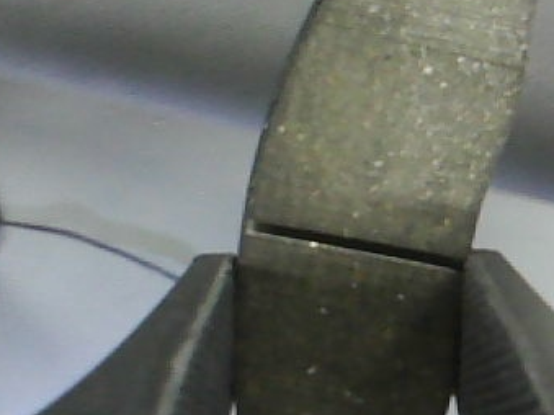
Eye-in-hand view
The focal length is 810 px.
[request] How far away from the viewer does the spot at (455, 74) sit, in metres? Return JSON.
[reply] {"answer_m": 0.112}
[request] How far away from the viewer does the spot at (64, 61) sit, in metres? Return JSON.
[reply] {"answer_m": 0.435}
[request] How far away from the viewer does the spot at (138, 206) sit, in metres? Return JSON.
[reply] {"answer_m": 1.313}
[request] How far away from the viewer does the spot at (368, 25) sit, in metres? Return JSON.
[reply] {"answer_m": 0.112}
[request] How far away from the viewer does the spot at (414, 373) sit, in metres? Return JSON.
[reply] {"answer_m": 0.123}
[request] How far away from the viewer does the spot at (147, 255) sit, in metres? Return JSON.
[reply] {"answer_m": 1.266}
